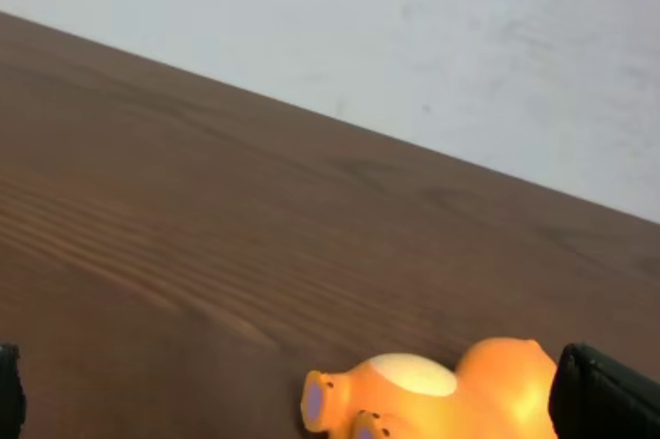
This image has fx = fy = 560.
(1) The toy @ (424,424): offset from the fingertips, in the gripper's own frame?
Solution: 0.058 metres right; 0.109 metres down; 0.081 metres forward
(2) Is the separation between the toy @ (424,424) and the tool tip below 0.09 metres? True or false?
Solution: false
